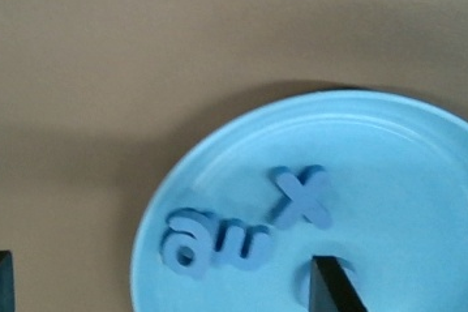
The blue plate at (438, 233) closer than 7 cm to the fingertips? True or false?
False.
